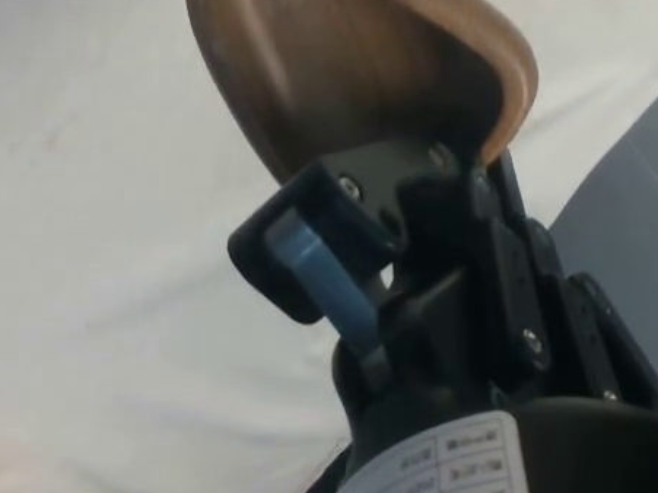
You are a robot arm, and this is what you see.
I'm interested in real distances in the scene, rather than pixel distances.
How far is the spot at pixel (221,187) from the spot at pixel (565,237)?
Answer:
approximately 972 mm
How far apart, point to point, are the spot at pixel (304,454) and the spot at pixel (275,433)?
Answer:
approximately 100 mm
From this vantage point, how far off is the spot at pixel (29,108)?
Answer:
approximately 388 mm
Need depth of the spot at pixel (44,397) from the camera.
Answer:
approximately 587 mm
